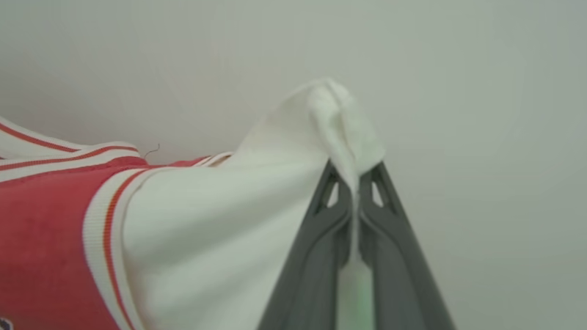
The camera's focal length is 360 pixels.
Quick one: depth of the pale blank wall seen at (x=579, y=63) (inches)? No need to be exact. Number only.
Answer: 8
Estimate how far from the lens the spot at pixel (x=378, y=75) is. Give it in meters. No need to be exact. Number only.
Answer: 0.23
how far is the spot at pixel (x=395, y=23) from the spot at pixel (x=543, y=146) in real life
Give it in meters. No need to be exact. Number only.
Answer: 0.13
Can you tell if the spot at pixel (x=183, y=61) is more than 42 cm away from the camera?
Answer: No
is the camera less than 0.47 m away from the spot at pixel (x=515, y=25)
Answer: Yes
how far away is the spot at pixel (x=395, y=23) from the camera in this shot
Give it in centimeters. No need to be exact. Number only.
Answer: 21
